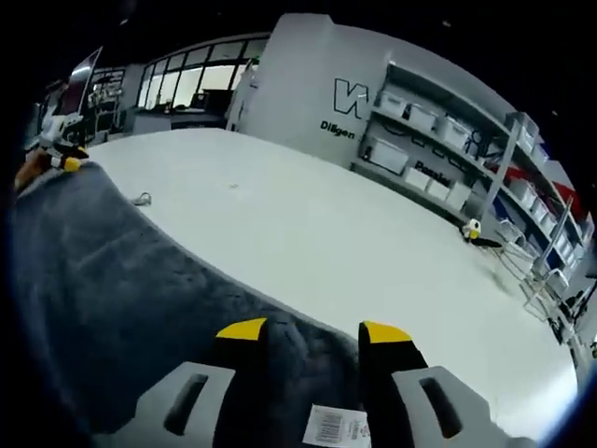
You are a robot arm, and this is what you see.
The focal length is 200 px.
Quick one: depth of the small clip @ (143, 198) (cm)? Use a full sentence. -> The small clip @ (143, 198) is at a depth of 21.6 centimetres.
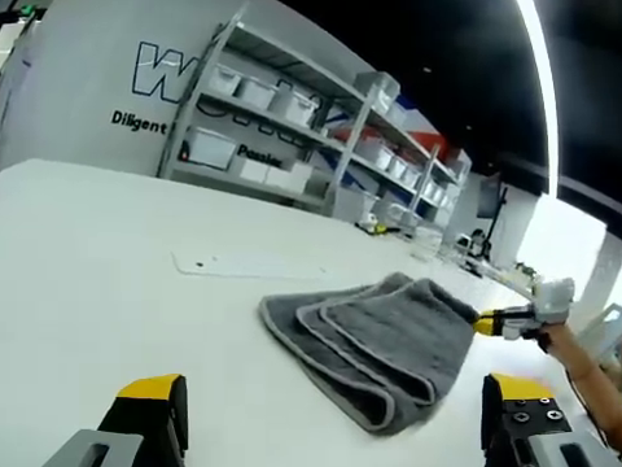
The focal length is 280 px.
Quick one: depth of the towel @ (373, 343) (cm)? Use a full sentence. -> The towel @ (373, 343) is at a depth of 26.0 centimetres.
